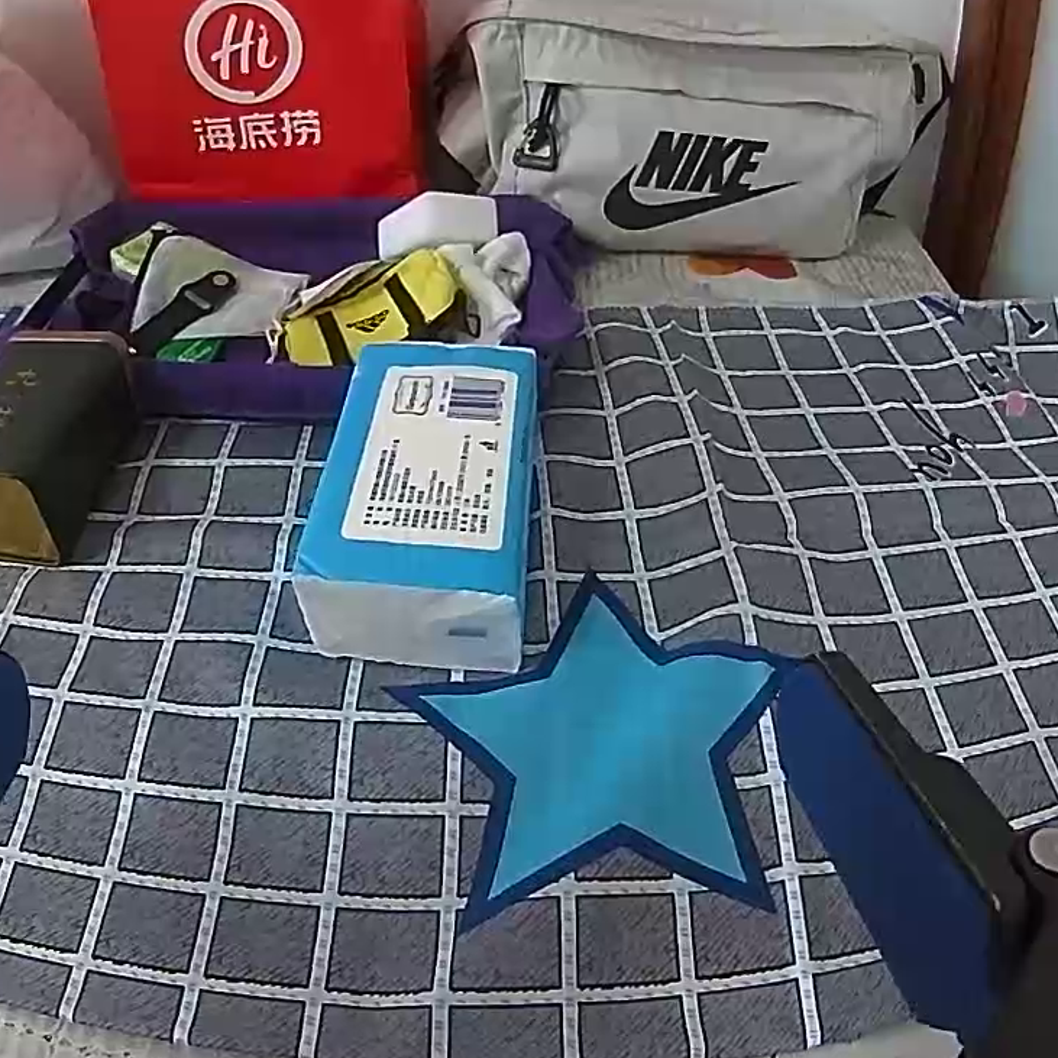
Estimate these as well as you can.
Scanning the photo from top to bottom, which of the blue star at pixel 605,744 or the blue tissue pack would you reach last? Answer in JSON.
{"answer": "the blue star"}
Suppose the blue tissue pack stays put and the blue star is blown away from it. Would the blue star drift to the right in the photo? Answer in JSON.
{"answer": "yes"}
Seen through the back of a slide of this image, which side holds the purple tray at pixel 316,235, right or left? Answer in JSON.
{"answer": "right"}
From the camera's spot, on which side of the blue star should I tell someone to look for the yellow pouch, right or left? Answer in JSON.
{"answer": "left"}
